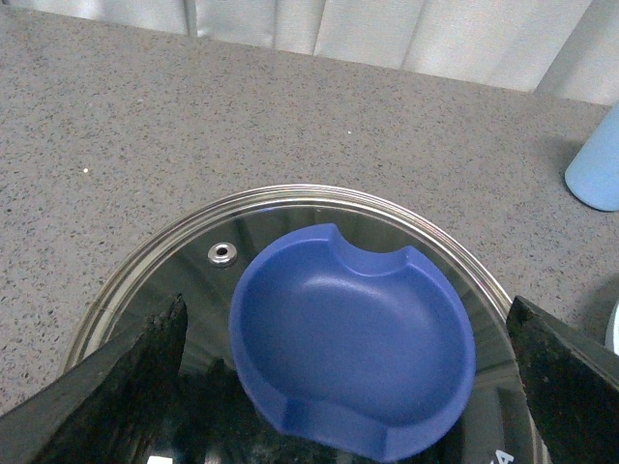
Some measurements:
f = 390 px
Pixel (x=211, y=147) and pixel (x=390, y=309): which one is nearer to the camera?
Pixel (x=390, y=309).
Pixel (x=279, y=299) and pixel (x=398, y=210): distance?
Around 9.6 cm.
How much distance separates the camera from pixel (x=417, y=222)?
Around 17.2 cm.
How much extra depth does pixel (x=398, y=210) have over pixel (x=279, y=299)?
Around 7.9 cm.
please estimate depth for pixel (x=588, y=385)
Around 7.3 cm.
